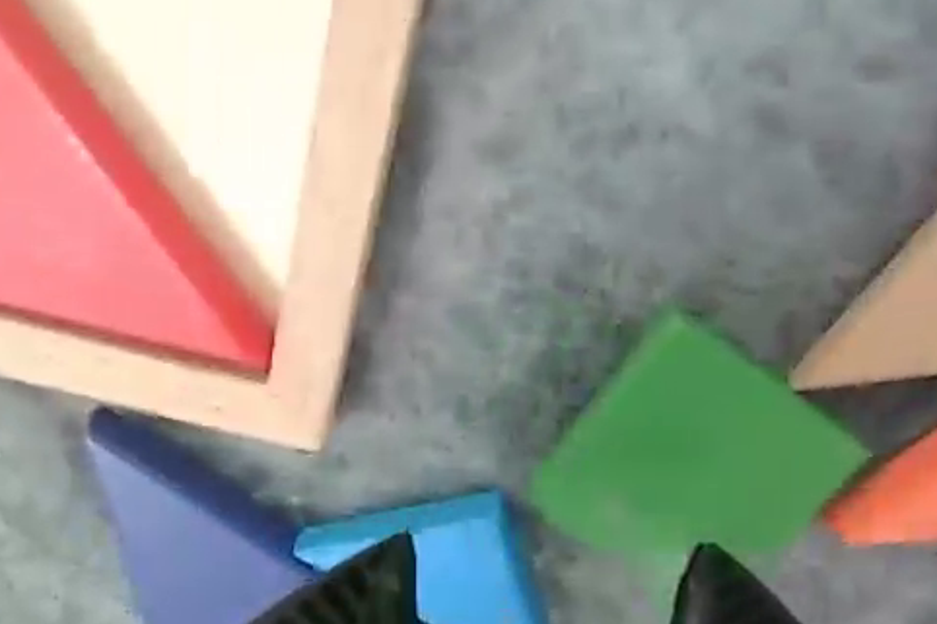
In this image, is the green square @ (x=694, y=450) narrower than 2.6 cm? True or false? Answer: False.
